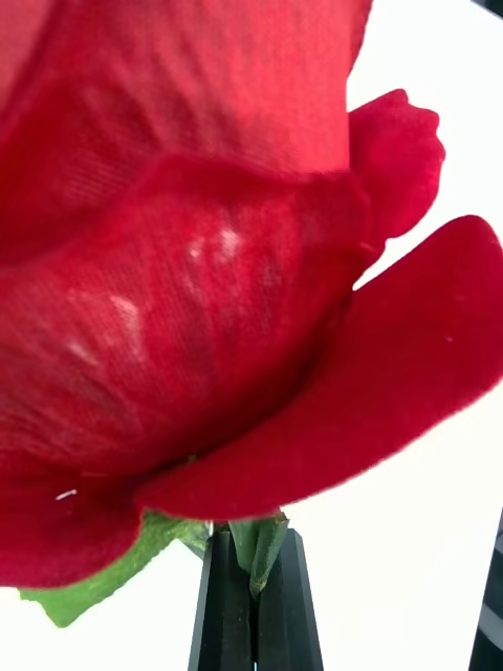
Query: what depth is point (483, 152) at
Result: approx. 33.2 centimeters
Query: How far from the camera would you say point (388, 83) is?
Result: approx. 28.6 centimeters
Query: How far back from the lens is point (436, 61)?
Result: approx. 29.9 centimeters
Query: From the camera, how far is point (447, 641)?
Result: approx. 25.5 centimeters
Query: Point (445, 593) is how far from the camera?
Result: approx. 25.7 centimeters
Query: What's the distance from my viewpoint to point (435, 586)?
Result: approx. 26.3 centimeters
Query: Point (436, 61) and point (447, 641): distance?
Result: approx. 39.6 centimeters
